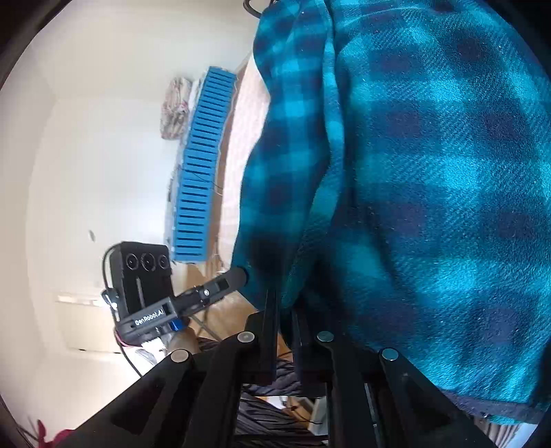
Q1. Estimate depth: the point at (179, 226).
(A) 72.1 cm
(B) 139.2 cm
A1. (B)

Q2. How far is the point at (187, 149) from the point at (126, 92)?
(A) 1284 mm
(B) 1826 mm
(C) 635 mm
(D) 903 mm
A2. (A)

